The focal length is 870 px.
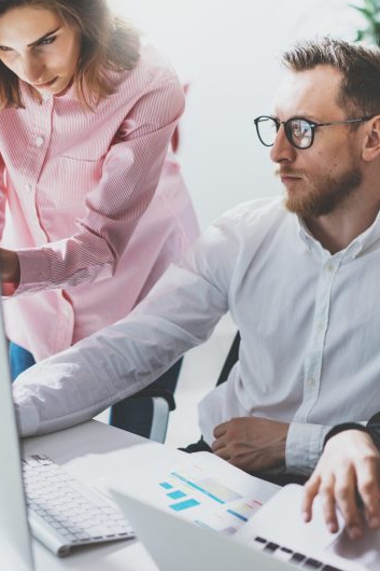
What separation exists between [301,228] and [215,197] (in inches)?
96.2

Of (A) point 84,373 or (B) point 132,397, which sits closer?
(A) point 84,373

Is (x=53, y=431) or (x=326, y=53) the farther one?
(x=326, y=53)

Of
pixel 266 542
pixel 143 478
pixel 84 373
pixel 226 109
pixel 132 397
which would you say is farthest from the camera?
pixel 226 109

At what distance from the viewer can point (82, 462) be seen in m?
1.23

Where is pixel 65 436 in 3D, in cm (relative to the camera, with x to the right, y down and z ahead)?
(-19, 23, 132)

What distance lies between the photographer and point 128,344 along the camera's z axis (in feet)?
4.94

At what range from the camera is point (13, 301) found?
1.95 meters

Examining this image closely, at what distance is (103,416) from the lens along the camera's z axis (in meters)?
2.86

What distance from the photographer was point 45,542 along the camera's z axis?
39.0 inches

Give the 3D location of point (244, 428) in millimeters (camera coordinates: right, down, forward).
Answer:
(91, 237, 1437)

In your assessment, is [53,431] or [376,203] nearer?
[53,431]

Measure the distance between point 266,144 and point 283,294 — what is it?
28 cm

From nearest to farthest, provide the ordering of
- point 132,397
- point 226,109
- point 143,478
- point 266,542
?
point 266,542, point 143,478, point 132,397, point 226,109

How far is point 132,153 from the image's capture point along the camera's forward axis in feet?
5.48

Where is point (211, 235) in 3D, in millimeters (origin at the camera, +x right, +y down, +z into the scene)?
(41, -96, 1668)

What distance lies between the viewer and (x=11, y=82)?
68.9 inches

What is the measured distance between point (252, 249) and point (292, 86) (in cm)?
30

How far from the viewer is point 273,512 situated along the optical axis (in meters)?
1.02

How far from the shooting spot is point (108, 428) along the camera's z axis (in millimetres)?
1368

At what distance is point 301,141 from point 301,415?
487 millimetres

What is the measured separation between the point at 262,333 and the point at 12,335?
680 millimetres

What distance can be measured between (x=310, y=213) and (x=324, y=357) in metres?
0.26
